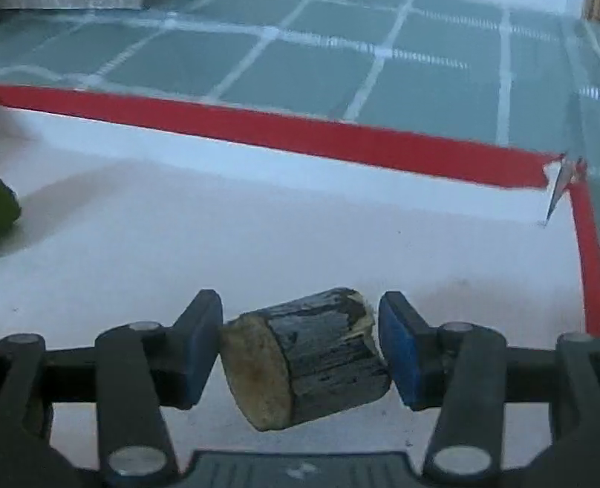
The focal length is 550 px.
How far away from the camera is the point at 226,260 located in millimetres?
227

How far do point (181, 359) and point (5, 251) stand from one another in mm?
172

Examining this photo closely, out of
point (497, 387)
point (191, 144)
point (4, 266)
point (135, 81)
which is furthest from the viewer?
point (135, 81)

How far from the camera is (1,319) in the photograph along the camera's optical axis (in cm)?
20.0

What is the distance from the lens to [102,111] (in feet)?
0.90

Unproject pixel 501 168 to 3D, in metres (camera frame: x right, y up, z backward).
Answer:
(0.091, 0.032, -0.236)

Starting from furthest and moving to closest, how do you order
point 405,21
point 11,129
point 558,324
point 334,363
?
point 405,21 > point 11,129 > point 558,324 > point 334,363

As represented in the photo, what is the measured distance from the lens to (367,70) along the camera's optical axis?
0.36 m

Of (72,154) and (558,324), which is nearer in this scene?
(558,324)

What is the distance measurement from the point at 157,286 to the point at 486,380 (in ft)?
0.53

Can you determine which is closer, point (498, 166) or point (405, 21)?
point (498, 166)

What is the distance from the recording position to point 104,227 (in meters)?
0.24

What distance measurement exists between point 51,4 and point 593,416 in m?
0.53

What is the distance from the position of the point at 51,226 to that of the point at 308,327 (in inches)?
6.46

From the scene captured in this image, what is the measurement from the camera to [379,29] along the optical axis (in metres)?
0.42

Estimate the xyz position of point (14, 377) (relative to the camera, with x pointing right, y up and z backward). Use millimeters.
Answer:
(-43, -22, -75)

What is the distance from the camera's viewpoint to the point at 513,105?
335 millimetres

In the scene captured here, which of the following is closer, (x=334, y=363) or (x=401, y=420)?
(x=334, y=363)

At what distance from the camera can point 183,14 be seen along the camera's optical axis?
17.27 inches

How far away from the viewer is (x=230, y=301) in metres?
0.21

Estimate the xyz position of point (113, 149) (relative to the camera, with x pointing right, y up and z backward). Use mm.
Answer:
(-98, 48, -279)

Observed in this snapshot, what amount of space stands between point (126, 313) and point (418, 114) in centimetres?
21.1

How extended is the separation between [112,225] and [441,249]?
0.14 m
